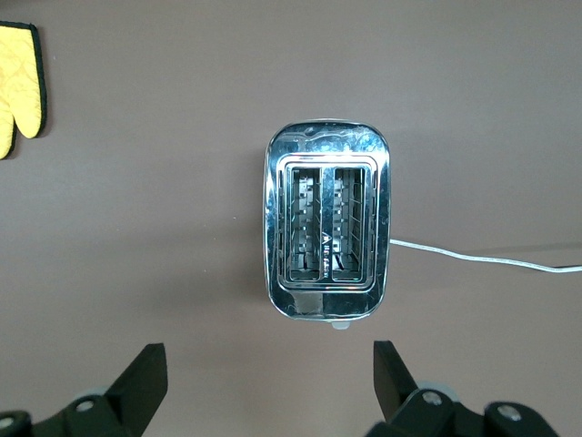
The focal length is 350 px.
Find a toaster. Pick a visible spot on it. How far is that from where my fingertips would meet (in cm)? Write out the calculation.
Where the fingertips would meet: at (270, 348), depth ≈ 16.4 cm
Toaster: at (328, 232), depth ≈ 42.1 cm
Forward = object depth - fingertip depth = 42.1 - 16.4 = 25.7 cm
Right of the fingertips ≈ 5.3 cm
Down from the fingertips ≈ -4.5 cm
Total distance = √(forward² + right² + down²) = √(25.7² + 5.3² + (-4.5)²) = 26.6 cm
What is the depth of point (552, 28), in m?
0.552
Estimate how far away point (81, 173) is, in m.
0.601
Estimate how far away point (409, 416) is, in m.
0.098
